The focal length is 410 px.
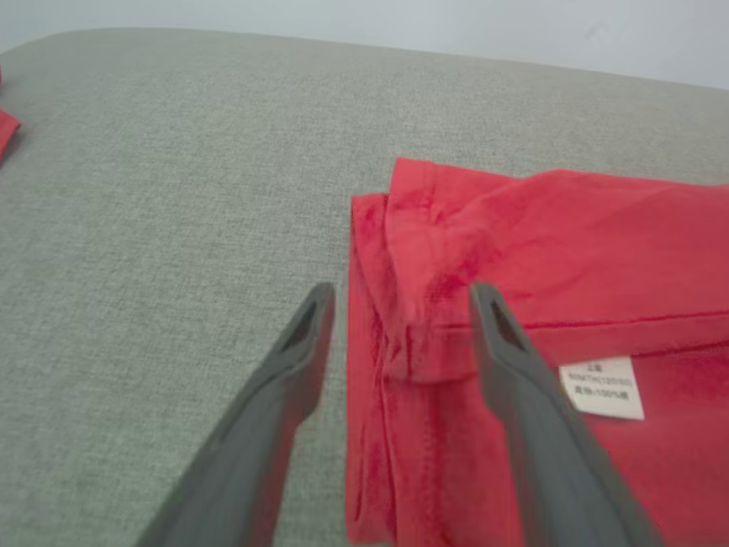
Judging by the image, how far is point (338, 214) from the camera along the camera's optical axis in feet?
0.598

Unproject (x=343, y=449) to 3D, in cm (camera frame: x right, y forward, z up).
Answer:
(-0.6, 12.4, -5.4)

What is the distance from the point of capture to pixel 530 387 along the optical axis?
0.075m

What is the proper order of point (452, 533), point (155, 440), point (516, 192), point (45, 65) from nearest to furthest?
point (452, 533), point (155, 440), point (516, 192), point (45, 65)

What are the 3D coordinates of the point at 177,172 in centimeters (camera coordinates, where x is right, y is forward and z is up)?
(-8.9, 20.2, 4.8)

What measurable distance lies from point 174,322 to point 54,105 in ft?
0.631

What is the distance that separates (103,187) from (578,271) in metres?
0.209

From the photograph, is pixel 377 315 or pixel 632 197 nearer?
pixel 377 315

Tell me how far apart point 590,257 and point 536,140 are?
103 mm

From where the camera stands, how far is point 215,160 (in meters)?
0.208

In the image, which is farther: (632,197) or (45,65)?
(45,65)

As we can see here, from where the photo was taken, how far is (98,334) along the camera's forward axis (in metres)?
0.147

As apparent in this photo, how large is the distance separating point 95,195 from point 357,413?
156 millimetres

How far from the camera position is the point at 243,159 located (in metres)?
0.209

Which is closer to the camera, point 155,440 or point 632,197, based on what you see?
point 155,440

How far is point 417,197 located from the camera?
6.62 inches

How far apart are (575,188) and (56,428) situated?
8.22 inches

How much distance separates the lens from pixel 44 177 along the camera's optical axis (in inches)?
7.90

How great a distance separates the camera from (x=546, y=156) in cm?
21.6

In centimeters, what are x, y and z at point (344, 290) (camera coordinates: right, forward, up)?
(-0.7, 15.7, -0.7)

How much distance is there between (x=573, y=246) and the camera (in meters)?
0.155

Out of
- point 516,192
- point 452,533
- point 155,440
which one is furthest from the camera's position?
point 516,192

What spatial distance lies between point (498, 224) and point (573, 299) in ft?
0.131
